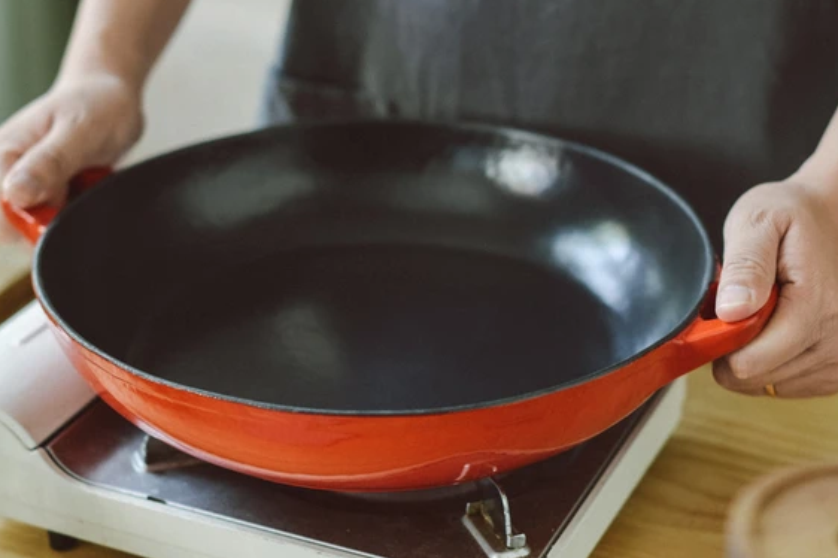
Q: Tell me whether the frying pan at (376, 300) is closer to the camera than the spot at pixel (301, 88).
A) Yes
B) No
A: A
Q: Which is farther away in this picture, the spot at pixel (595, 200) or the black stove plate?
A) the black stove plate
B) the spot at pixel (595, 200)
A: B
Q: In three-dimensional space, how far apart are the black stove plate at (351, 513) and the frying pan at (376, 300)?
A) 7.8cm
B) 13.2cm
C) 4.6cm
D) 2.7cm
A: B
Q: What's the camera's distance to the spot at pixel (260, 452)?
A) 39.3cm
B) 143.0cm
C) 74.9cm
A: C
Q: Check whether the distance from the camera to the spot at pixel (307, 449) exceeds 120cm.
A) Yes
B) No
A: B
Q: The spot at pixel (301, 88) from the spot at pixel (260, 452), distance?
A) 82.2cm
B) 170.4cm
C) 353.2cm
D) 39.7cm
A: D
